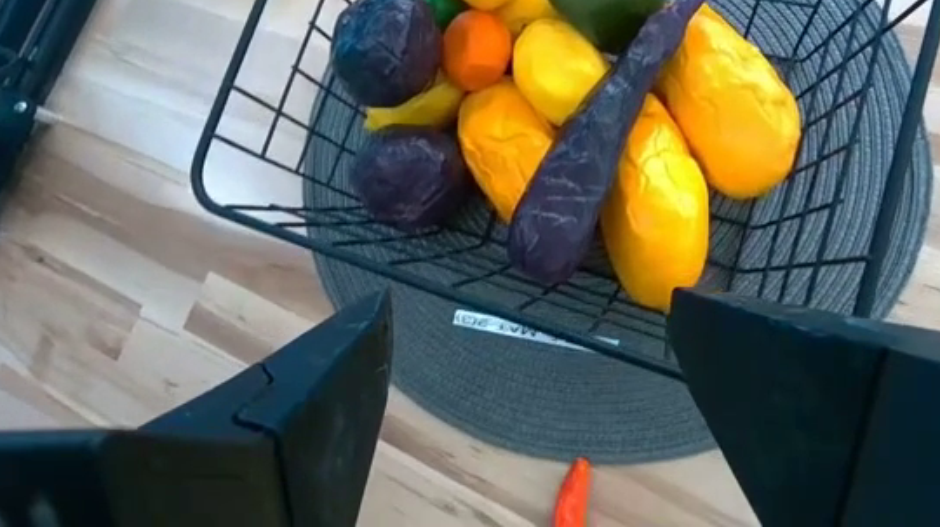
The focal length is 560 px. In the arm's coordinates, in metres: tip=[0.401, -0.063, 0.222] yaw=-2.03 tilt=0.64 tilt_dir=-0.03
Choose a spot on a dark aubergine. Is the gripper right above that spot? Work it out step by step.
Dark aubergine: pixel (597, 129)
Going straight down, the gripper lands at: (617, 328)
Gap right in the image ≈ 0.001 m
Gap up in the image ≈ 0.089 m
Image right, in the arm's axes = (cos(yaw), sin(yaw)) = (cos(-2.03), sin(-2.03)) = (-0.443, -0.896)
Image up, in the arm's axes = (-sin(yaw), cos(yaw)) = (0.896, -0.443)
Move = gap right × image right + gap up × image up = 0.001 × (-0.443, -0.896) + 0.089 × (0.896, -0.443) = (0.079, -0.040) m
Goal = tip + move = (0.401, -0.063) + (0.079, -0.040) = (0.480, -0.103) m
Distance to move = √(0.079² + (-0.040)²) = 0.089 m
Lined up (within 0.02 m)? 0.089 ≥ 0.02, so no
